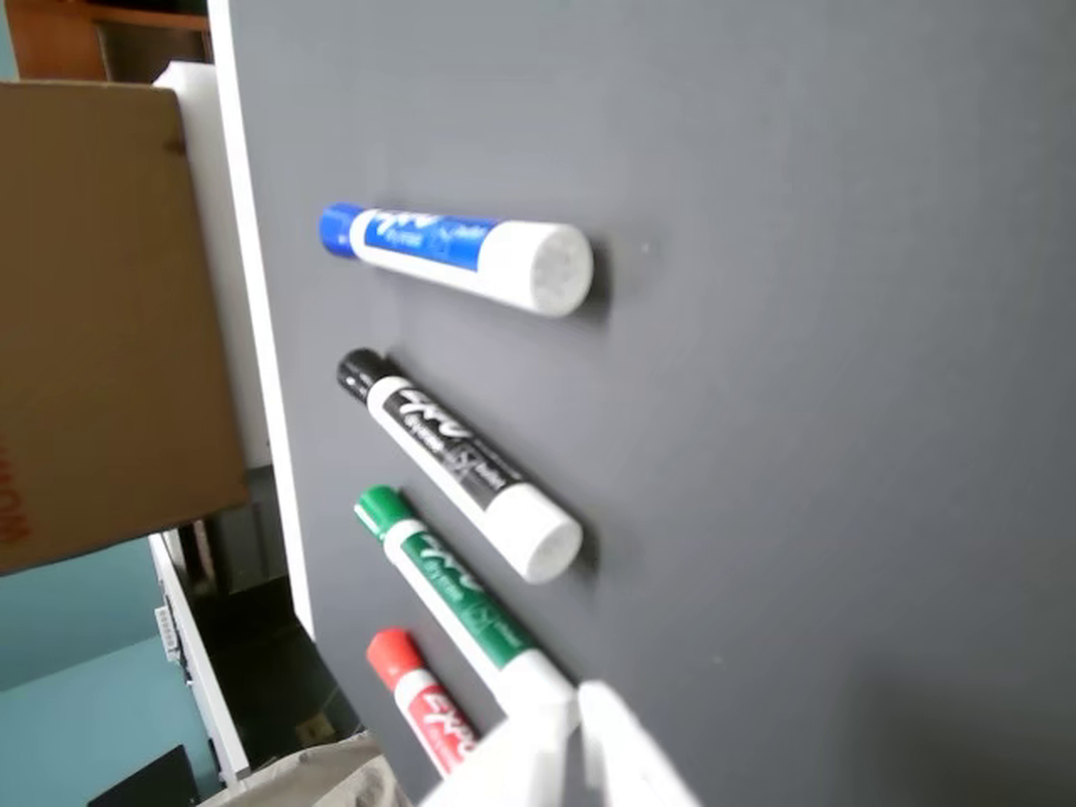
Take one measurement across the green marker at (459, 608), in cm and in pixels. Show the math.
Actual size ≈ 1.8 cm
Edges: (440, 625), (483, 589)
Size in pixels = √((483 - 440)² + (625 - 589)²) = 56 px
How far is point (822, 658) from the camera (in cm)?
9.6
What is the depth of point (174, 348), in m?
0.57
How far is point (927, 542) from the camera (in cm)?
8.0
